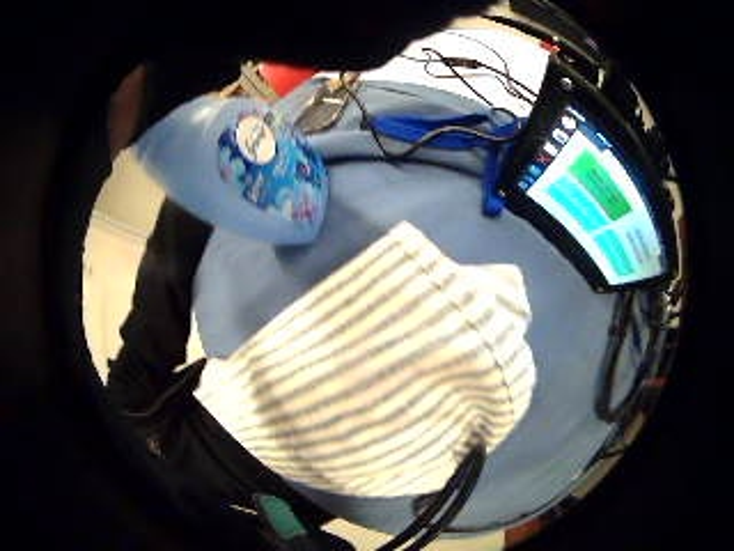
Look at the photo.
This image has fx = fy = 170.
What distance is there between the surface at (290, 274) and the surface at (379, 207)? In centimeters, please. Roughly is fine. 9 centimeters
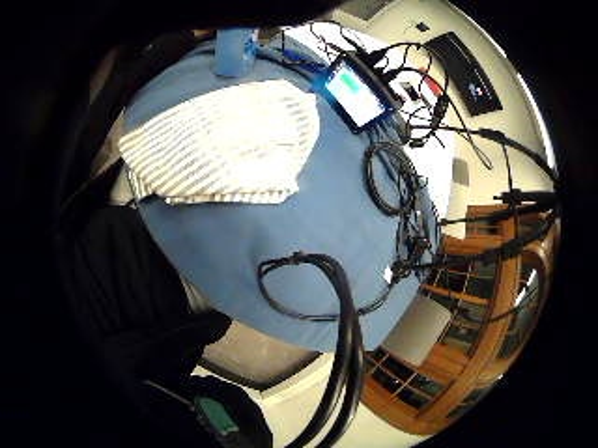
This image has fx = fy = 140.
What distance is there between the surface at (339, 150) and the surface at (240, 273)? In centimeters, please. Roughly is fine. 25 centimeters
